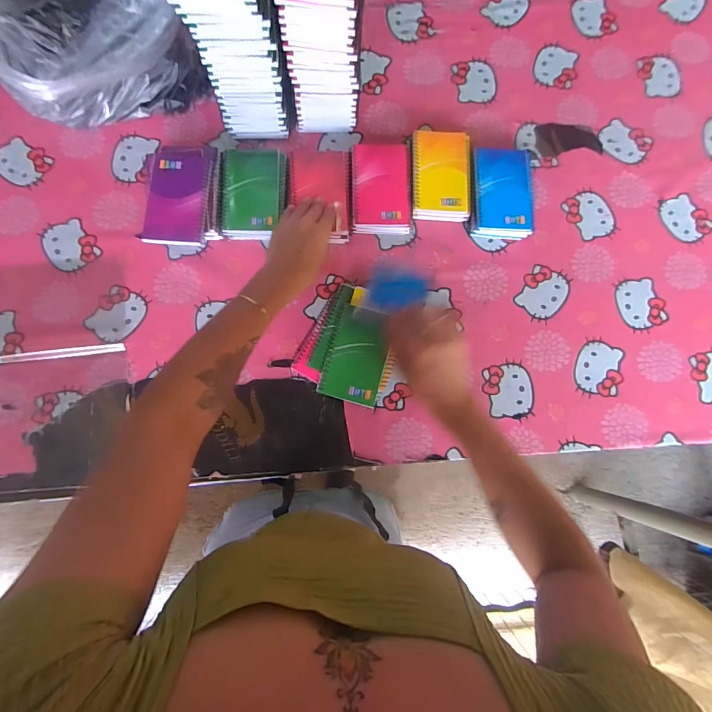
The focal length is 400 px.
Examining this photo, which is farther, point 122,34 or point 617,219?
point 617,219

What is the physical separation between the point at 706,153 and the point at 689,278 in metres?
0.223

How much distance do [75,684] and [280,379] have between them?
1.360 ft

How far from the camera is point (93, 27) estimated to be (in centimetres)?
50.2

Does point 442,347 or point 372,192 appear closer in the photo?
point 442,347

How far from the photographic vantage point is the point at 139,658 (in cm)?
19.9

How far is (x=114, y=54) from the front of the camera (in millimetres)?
511

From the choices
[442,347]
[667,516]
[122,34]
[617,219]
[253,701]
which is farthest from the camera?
[667,516]

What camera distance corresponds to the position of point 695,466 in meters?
1.538

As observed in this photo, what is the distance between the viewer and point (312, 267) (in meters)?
0.522

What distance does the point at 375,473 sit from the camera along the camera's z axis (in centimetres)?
144.6

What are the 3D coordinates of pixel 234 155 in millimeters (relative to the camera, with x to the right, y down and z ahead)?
(-183, -301, 597)

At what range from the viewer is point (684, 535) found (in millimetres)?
1059

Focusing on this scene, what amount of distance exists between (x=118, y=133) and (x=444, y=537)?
4.837 feet

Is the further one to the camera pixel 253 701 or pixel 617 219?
pixel 617 219

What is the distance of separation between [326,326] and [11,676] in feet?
1.472

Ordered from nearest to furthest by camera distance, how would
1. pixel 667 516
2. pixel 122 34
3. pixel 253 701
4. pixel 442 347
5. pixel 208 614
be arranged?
pixel 253 701 < pixel 208 614 < pixel 442 347 < pixel 122 34 < pixel 667 516

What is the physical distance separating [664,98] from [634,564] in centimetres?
126.7

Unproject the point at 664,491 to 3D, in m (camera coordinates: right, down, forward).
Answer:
(1.194, 0.524, 1.532)

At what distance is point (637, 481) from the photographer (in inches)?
62.35

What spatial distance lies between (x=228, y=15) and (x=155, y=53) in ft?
0.656

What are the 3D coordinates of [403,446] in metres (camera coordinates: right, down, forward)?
(0.068, 0.129, 0.568)

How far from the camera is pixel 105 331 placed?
0.578 metres
